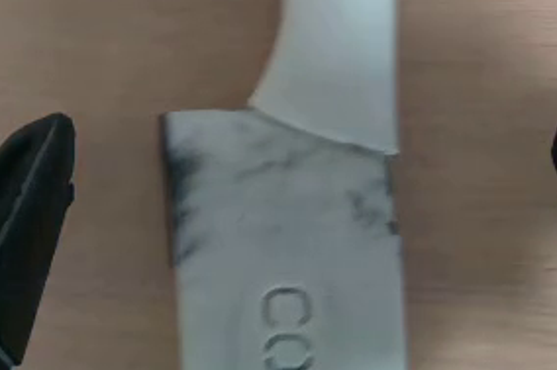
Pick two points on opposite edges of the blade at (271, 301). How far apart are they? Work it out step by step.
True size ≈ 5.1 cm
Edge pixels: (179, 308), (400, 292)
Apparent size = √((400 - 179)² + (308 - 292)²) = 222 px
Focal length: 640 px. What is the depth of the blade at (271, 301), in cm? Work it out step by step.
Distance from the camera = focal length × true size / apparent size = 640 × 5.1 / 222 = 14.7 cm
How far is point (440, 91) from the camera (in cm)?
16.4
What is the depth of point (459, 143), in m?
0.163
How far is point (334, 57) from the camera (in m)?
0.150
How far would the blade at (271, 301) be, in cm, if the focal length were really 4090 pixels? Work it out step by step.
Distance from the camera = focal length × true size / apparent size = 4090 × 5.1 / 222 = 94.0 cm
